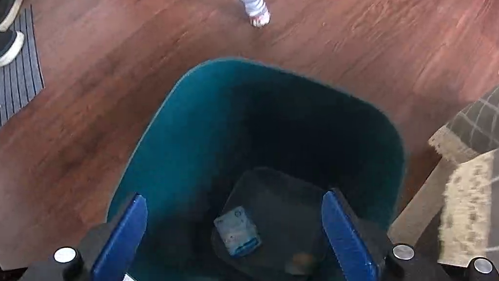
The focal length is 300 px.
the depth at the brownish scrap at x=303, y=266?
Approx. 42.4 centimeters.

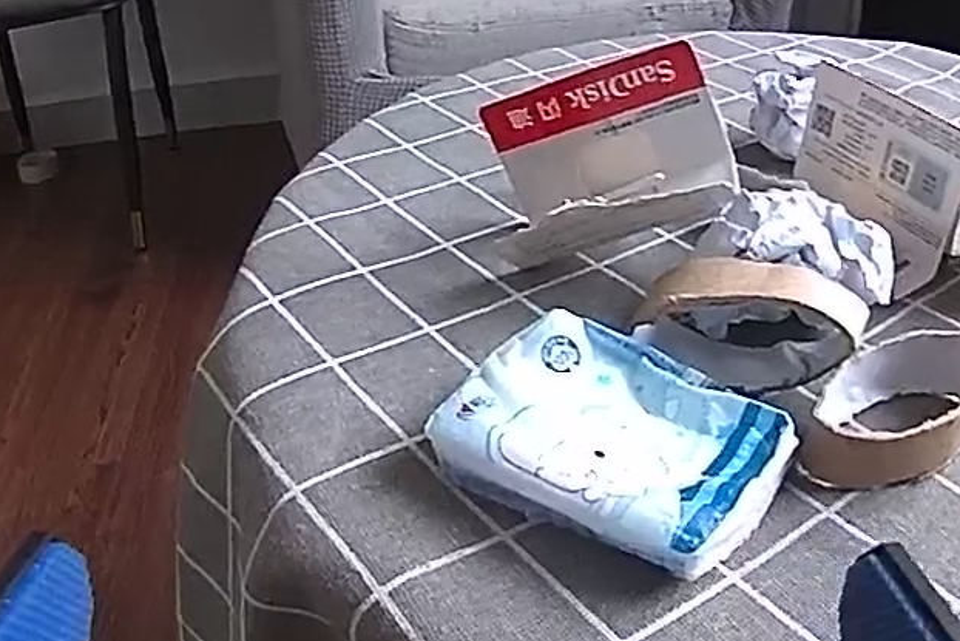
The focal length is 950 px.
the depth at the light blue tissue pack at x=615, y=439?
Approx. 21.5 centimeters.

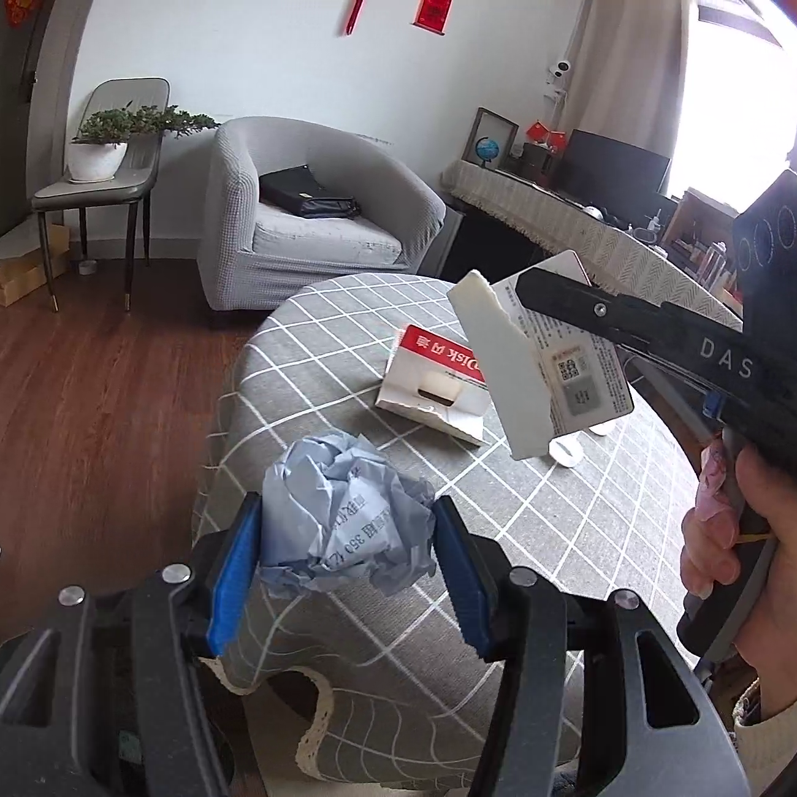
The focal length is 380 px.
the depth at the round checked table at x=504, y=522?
Approx. 19.1 centimeters.

